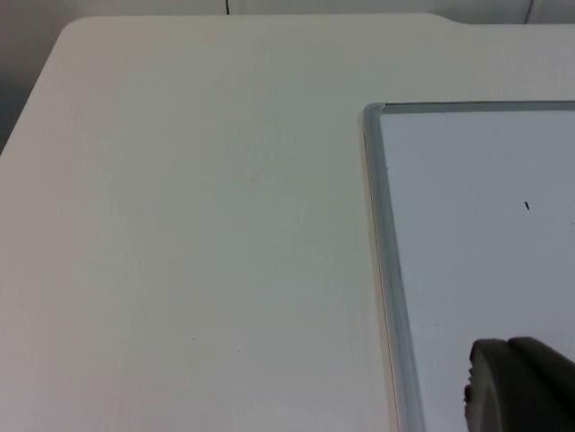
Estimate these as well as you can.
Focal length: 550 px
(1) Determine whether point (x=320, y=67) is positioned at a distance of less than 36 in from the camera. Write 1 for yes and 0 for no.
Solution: 1
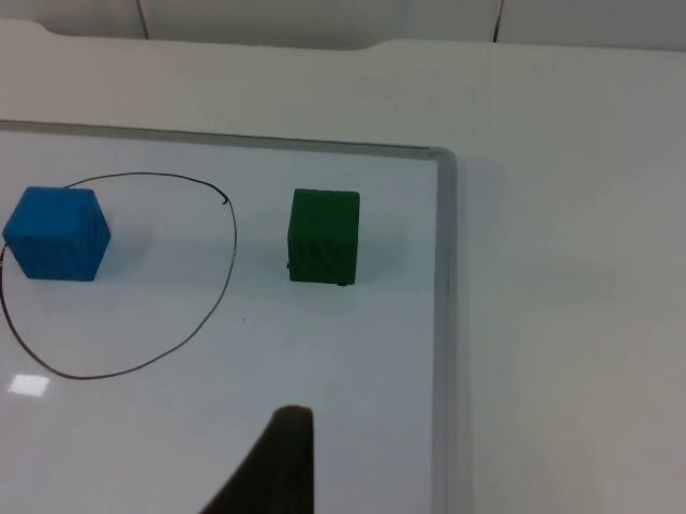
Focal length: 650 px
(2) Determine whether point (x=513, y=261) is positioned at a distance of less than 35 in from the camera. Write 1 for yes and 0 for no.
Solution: 1
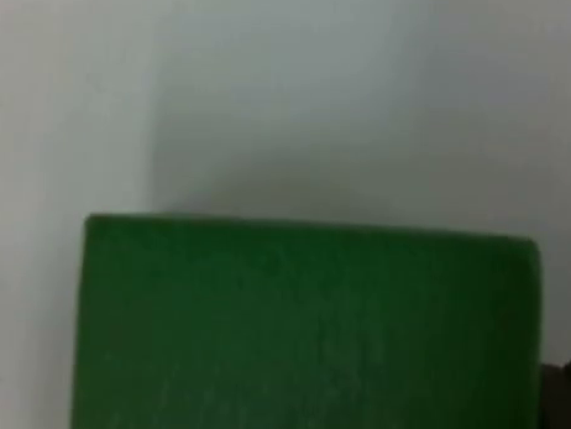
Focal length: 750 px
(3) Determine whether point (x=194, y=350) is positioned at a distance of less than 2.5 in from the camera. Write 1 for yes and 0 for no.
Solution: 0
